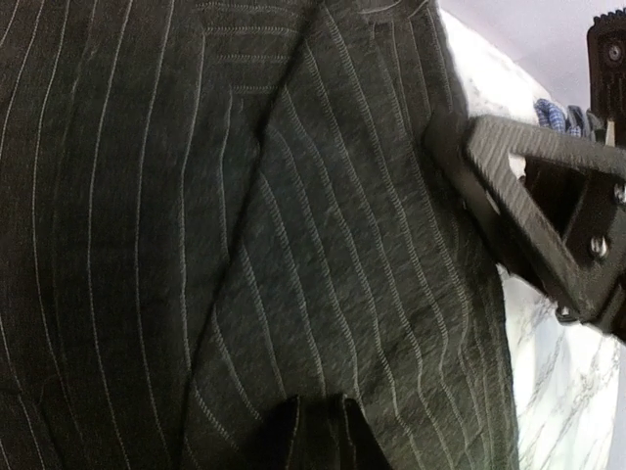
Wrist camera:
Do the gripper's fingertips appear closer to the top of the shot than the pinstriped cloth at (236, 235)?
no
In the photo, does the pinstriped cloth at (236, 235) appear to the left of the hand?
yes
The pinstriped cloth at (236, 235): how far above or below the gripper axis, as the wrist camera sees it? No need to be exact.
up by 5 centimeters
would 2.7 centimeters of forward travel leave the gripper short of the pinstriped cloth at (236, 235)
no
